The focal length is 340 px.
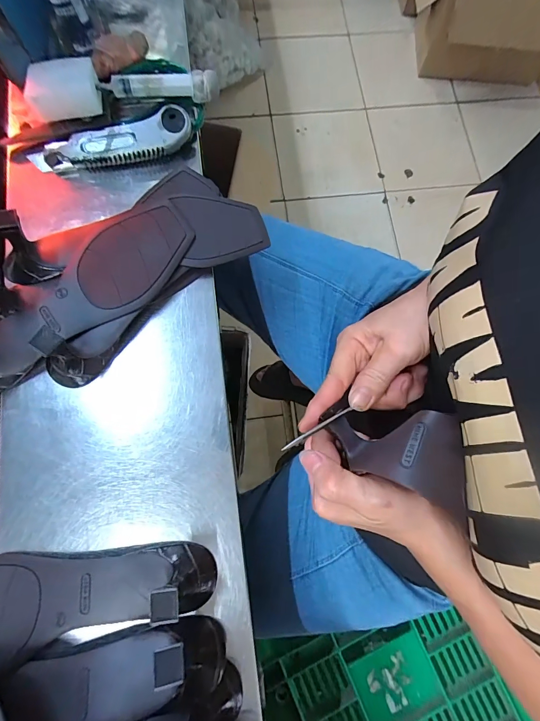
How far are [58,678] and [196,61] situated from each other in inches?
69.27

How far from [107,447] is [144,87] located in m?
0.364

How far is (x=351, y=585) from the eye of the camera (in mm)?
361

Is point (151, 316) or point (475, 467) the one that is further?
point (151, 316)

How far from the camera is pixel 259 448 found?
1.109 m

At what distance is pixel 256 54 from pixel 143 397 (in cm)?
180.9

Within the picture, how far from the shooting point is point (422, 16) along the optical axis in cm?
126.1

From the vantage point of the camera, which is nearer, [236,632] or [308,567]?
[236,632]

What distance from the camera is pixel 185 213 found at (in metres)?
0.333

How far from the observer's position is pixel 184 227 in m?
0.327

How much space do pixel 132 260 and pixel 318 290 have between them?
0.716ft

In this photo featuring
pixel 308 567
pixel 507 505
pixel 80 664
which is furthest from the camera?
pixel 308 567

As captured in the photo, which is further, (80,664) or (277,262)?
(277,262)

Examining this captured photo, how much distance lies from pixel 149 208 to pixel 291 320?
0.684ft

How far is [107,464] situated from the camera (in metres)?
0.288

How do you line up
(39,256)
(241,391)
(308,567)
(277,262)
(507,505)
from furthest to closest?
(241,391) → (277,262) → (308,567) → (39,256) → (507,505)

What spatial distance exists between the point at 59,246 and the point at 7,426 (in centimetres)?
16.9

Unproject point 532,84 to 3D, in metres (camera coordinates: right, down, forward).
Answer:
(1.156, -1.213, 1.474)

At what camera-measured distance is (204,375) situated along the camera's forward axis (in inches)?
12.39

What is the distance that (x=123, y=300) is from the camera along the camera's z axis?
0.998 ft

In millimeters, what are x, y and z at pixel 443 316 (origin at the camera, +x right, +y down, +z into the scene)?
(103, -26, 200)

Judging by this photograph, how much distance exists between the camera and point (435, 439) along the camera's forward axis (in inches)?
7.44

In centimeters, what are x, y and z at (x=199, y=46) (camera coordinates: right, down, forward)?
(-27.5, -122.1, 130.4)
